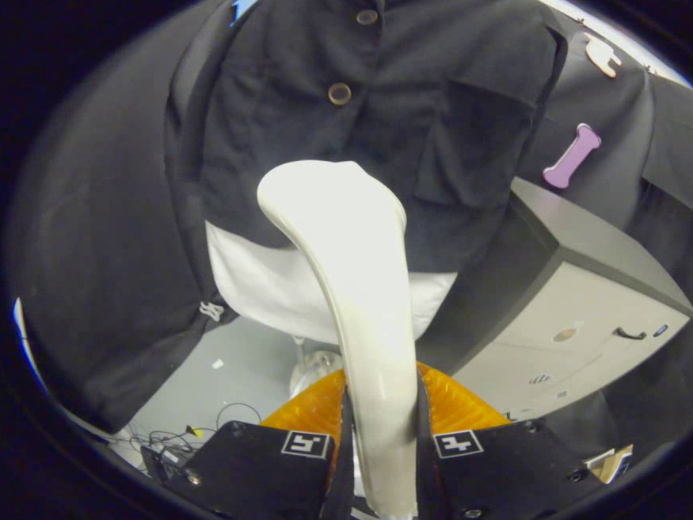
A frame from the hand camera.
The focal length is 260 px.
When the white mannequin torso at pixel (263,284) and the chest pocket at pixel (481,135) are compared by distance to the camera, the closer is the chest pocket.
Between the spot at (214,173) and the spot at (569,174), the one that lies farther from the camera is the spot at (569,174).
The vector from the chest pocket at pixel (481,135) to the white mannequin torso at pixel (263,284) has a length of 32.1 centimeters.
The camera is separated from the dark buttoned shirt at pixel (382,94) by 19.0 centimeters.
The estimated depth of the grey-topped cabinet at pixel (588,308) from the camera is 19.4 centimeters.
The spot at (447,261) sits 28.0 centimeters from the camera.
